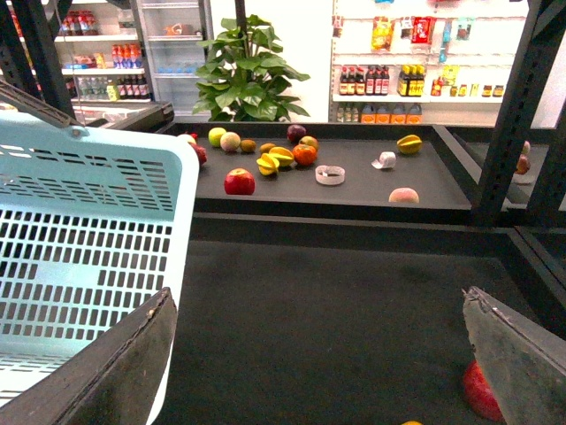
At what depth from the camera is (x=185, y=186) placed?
34.6 cm

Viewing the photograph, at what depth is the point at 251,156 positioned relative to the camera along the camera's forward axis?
4.489 ft

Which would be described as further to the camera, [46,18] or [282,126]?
[282,126]

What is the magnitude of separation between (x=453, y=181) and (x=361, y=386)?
823 millimetres

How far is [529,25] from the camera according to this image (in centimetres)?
60.3

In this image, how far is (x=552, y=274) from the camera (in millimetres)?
643

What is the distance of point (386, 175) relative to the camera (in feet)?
3.878

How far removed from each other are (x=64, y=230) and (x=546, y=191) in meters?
0.932

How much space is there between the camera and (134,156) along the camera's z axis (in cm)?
37.1

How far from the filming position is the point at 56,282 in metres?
0.490

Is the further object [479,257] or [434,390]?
[479,257]

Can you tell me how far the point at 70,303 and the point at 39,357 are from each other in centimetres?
7.4

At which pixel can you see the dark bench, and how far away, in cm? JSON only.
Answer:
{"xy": [335, 319], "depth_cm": 64.9}

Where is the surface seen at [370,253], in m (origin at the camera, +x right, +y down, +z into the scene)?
(0.203, 0.085, 0.816)

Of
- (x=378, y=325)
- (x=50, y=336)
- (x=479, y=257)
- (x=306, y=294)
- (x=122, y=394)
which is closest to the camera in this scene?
(x=122, y=394)

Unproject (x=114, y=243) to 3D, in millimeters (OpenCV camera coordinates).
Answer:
(-246, 39, 511)

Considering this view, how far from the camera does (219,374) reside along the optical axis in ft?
1.831

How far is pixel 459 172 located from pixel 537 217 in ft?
1.128
